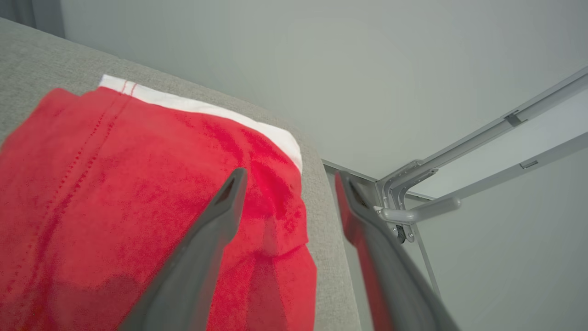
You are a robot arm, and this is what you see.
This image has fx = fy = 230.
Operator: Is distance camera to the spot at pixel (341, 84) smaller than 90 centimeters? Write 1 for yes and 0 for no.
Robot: 1
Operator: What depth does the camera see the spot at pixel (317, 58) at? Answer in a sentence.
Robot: I'd say 43.1 centimeters.
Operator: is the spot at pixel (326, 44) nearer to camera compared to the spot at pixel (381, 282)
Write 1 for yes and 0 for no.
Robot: 0
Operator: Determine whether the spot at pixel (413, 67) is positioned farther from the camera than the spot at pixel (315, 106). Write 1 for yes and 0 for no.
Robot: 0
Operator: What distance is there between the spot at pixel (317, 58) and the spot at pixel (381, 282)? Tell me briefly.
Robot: Roughly 44.1 centimeters in a straight line.
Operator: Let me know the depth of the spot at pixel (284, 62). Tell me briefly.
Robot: 44.0 centimeters or so.
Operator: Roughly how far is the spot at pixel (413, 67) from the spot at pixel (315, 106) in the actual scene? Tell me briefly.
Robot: Estimated: 21.6 centimeters.
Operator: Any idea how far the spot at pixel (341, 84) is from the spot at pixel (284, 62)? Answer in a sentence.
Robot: I get 13.1 centimeters.
